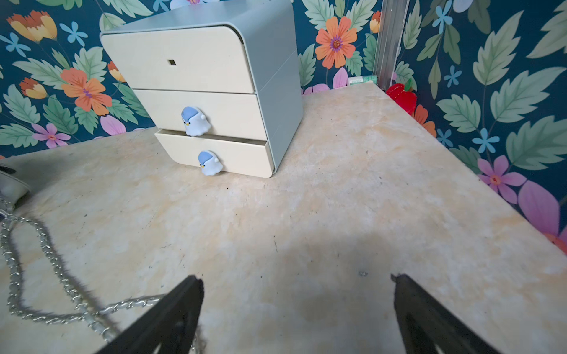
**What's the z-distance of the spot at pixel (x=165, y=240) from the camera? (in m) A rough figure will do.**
0.23 m.

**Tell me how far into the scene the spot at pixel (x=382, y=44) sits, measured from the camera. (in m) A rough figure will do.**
0.39 m.

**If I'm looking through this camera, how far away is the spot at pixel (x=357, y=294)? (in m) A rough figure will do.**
0.17 m.

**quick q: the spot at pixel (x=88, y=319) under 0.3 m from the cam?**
Yes.

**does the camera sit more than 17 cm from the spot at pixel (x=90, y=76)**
Yes.

